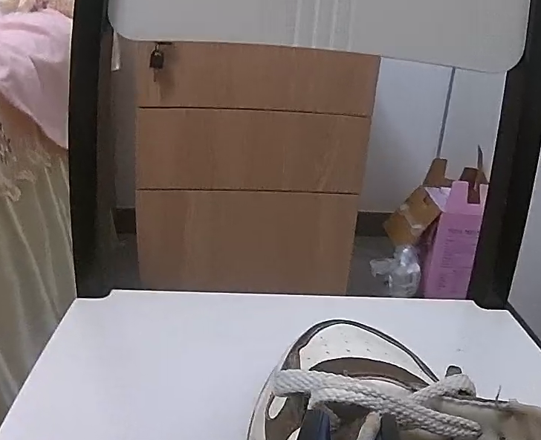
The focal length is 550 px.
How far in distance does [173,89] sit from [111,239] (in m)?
0.520

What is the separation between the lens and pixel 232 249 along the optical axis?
3.307ft

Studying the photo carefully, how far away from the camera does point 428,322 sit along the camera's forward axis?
390 millimetres

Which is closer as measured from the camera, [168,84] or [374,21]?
[374,21]

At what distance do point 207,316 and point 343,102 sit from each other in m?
0.626

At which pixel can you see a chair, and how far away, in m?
(152, 362), 0.332 m

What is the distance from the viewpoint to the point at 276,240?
3.316 feet

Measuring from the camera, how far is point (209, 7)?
1.174ft

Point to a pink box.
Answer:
(461,243)

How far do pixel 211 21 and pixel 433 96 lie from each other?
1.135 meters

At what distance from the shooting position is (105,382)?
311 mm

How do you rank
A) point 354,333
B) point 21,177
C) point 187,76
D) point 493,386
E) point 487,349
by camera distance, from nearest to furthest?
point 354,333
point 493,386
point 487,349
point 21,177
point 187,76

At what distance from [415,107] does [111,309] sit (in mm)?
1165

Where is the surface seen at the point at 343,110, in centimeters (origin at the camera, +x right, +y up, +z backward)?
(12.0, 18.7, -93.0)

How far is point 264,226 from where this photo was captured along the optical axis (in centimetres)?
99.5

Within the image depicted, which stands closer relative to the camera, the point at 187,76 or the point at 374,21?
the point at 374,21

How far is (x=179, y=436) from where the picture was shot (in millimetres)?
272

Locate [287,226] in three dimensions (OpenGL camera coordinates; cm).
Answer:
(3.1, -1.1, -100.1)

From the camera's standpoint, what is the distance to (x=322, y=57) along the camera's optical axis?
89.3 cm
